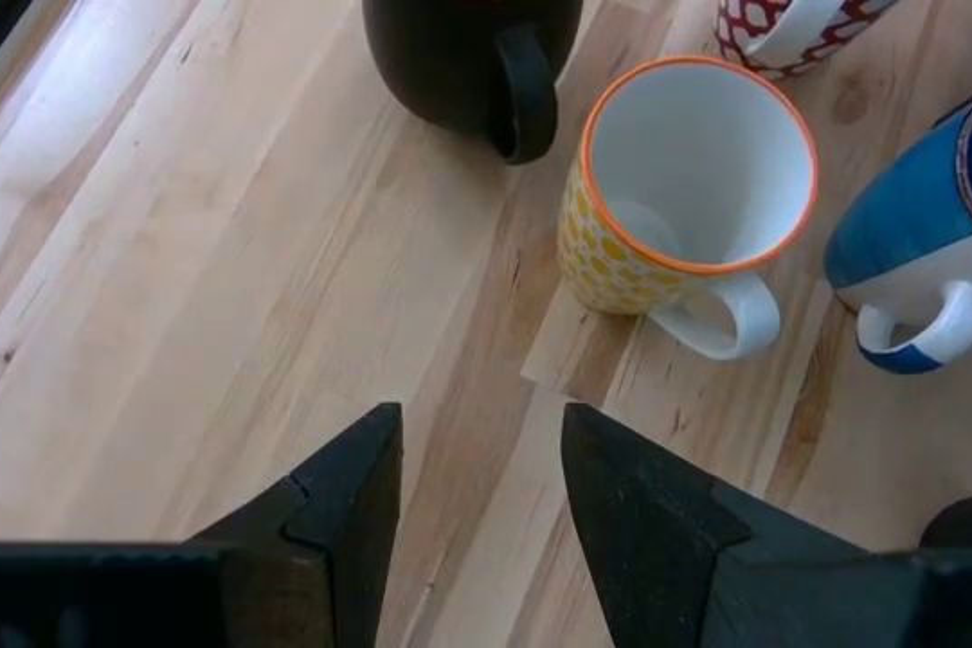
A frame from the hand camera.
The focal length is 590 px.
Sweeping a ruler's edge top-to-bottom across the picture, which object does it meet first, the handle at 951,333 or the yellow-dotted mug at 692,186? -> the yellow-dotted mug
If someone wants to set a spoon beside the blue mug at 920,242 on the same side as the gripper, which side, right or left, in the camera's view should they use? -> left
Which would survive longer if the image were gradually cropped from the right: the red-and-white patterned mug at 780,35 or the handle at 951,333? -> the red-and-white patterned mug
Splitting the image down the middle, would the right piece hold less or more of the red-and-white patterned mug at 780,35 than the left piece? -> more
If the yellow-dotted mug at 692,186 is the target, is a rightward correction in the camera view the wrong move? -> no
